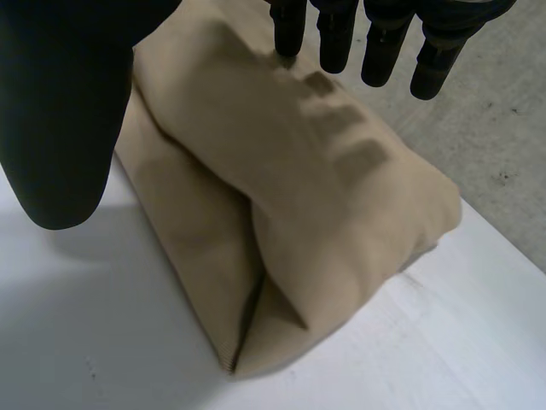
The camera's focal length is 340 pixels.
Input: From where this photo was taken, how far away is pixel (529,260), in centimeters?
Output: It's about 57.8 cm away.
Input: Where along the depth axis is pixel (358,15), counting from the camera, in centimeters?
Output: That's 75.6 cm.
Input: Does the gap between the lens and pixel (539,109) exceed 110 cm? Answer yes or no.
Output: No.
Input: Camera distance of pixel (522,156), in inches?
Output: About 23.2 in.
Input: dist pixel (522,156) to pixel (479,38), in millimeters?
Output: Roughly 234 mm in a straight line.
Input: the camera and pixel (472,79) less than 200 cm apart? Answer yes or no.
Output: Yes.
